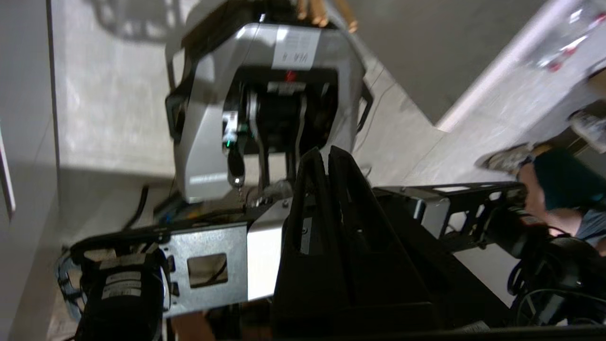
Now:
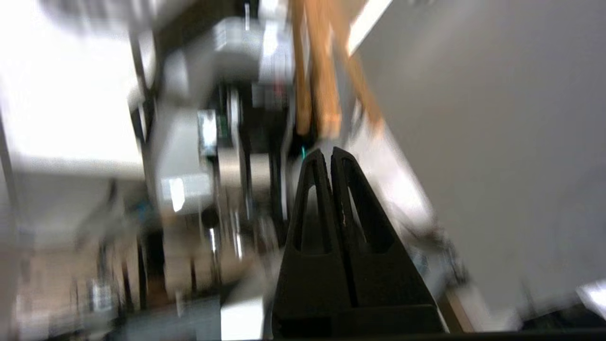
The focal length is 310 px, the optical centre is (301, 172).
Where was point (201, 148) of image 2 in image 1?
[225, 148]
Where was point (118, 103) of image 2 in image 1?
[153, 116]
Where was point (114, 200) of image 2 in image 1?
[145, 212]
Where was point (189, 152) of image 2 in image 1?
[214, 149]
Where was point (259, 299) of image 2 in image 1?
[280, 233]
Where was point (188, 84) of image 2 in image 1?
[215, 83]
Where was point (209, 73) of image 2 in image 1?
[232, 73]
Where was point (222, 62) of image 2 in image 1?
[243, 59]
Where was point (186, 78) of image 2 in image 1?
[213, 78]
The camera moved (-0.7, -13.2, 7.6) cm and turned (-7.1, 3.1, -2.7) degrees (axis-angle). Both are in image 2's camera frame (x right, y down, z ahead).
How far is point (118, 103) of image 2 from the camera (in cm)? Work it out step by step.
In image 1: (153, 116)
Lens distortion: small
With the camera's turn undone = (153, 116) rotated by (7.1, -3.1, 2.7) degrees = (130, 65)
Shift in y = 65 − 103 = -38 px
Pixels from centre = 65 − 172 = -107 px
Depth = (focal length × move down − pixels from centre × move ahead) ÷ shift = (310 × (-13.2) − (-107) × 7.6) ÷ (-38) = (-4092 − (-813.2)) ÷ (-38) = -3278.8 ÷ (-38) = 86.3 cm
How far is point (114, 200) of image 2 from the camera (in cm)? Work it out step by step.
In image 1: (145, 212)
Lens distortion: small
With the camera's turn undone = (145, 212) rotated by (7.1, -3.1, 2.7) degrees = (124, 166)
Shift in y = 166 − 200 = -34 px
Pixels from centre = 166 − 172 = -6 px
Depth = (focal length × move down − pixels from centre × move ahead) ÷ shift = (310 × (-13.2) − (-6) × 7.6) ÷ (-34) = (-4092 − (-45.6)) ÷ (-34) = -4046.4 ÷ (-34) = 119.0 cm
